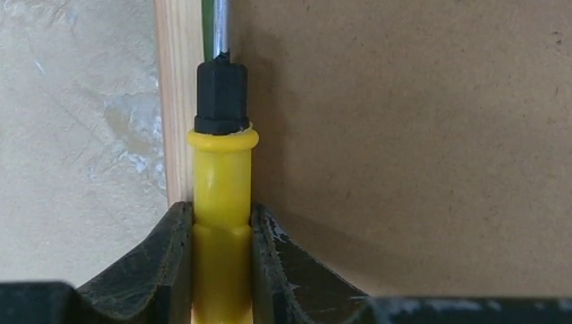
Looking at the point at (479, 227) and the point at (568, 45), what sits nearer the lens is the point at (568, 45).
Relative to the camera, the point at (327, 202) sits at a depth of 146 millimeters.
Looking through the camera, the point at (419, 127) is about 131 millimeters away.
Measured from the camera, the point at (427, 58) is 124 millimeters away.
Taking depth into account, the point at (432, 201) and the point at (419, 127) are 21 millimeters apart.
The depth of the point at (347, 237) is 148 millimeters.
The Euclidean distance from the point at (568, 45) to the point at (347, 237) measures 74 millimeters.
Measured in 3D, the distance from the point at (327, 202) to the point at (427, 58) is 49 millimeters.
